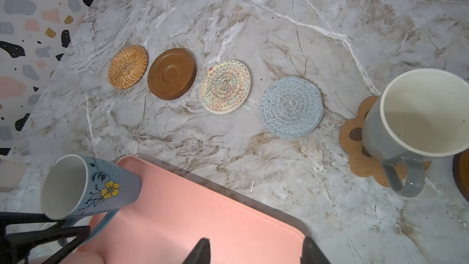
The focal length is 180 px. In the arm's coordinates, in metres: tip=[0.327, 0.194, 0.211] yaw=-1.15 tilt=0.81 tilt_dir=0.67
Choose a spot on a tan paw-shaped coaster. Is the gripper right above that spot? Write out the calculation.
Tan paw-shaped coaster: at (364, 165)
Spot straight below the gripper: (286, 219)
Offset right in the image ≈ 0.116 m
Offset up in the image ≈ 0.070 m
Image right, in the arm's axes = (cos(yaw), sin(yaw)) = (cos(-1.15), sin(-1.15)) = (0.408, -0.913)
Image up, in the arm's axes = (-sin(yaw), cos(yaw)) = (0.913, 0.408)
Move = offset right * image right + offset up * image up = 0.116 * (0.408, -0.913) + 0.070 * (0.913, 0.408) = (0.111, -0.077) m
Target = tip + move = (0.327, 0.194) + (0.111, -0.077) = (0.438, 0.117) m
Distance to move = sqrt(0.111^2 + (-0.077)^2) = 0.135 m
Lined up (within 0.02 m)? 0.135 >= 0.02, so no
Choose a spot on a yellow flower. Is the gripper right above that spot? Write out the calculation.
Yellow flower: at (109, 192)
Spot straight below the gripper: (286, 219)
Offset right in the image ≈ -0.249 m
Offset up in the image ≈ 0.036 m
Image right, in the arm's axes = (cos(yaw), sin(yaw)) = (cos(-1.15), sin(-1.15)) = (0.408, -0.913)
Image up, in the arm's axes = (-sin(yaw), cos(yaw)) = (0.913, 0.408)
Move = offset right * image right + offset up * image up = -0.249 * (0.408, -0.913) + 0.036 * (0.913, 0.408) = (-0.069, 0.242) m
Target = tip + move = (0.327, 0.194) + (-0.069, 0.242) = (0.258, 0.436) m
Distance to move = sqrt((-0.069)^2 + 0.242^2) = 0.252 m
Lined up (within 0.02 m)? 0.252 >= 0.02, so no
